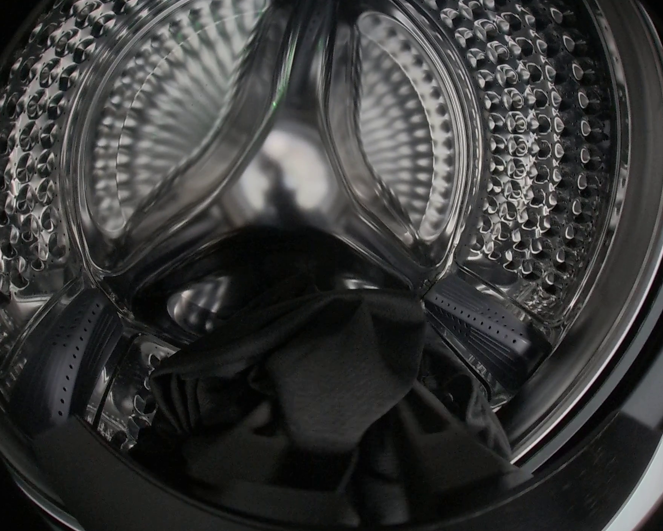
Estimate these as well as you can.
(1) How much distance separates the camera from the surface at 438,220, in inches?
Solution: 10.4
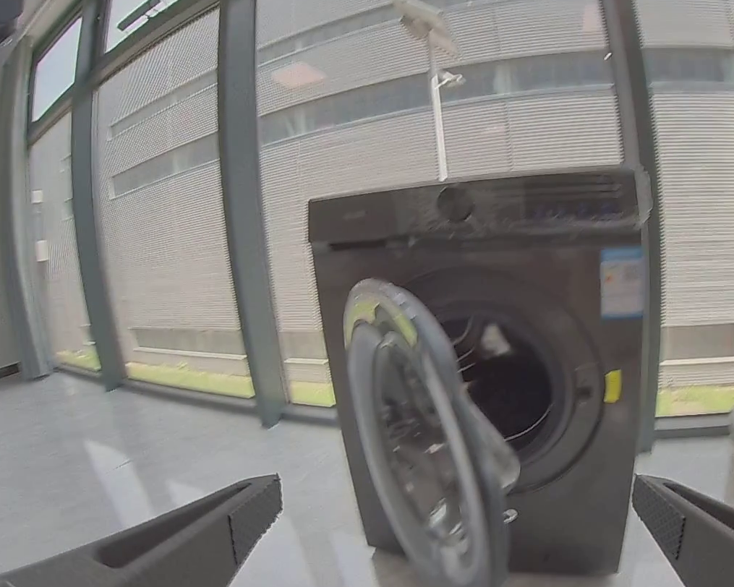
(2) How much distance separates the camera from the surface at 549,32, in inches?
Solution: 38.4
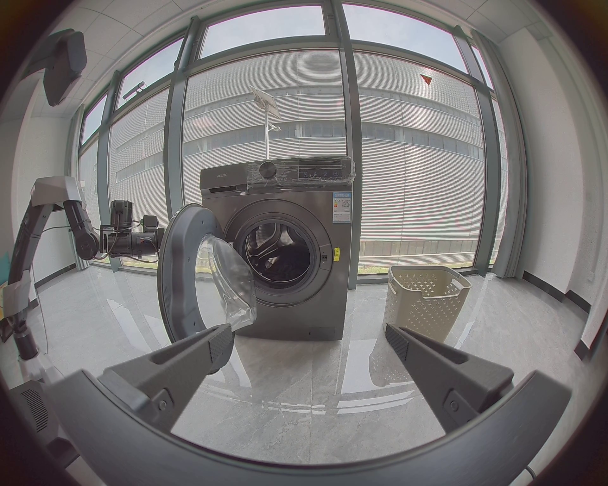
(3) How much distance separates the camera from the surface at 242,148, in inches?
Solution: 44.4
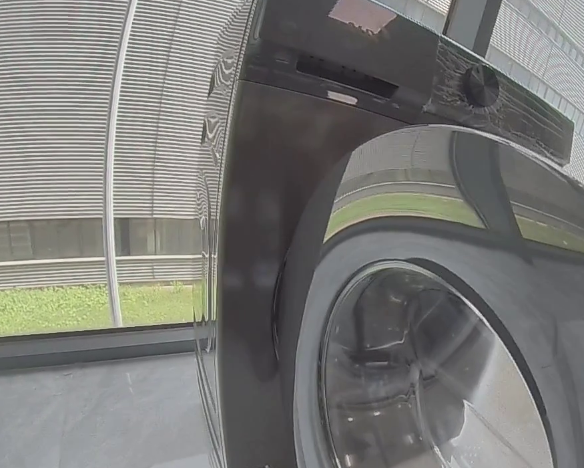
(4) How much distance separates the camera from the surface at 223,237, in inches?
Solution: 15.4
